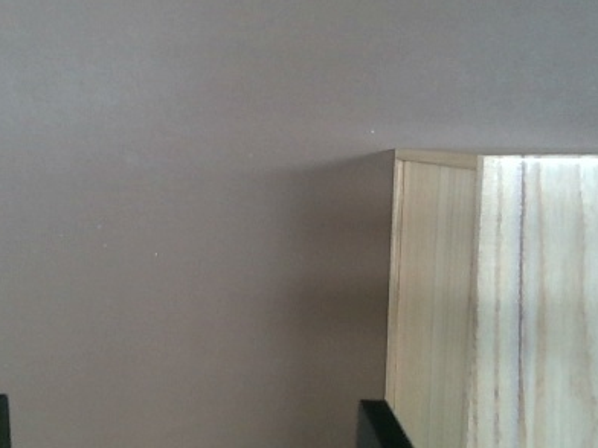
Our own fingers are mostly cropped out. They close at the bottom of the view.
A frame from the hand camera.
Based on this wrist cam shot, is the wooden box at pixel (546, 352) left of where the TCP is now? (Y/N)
N.

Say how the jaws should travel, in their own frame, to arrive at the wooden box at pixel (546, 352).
24.3 centimetres to the right, then 6.2 centimetres down, then 25.2 centimetres forward.

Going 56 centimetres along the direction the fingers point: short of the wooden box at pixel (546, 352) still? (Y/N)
N.

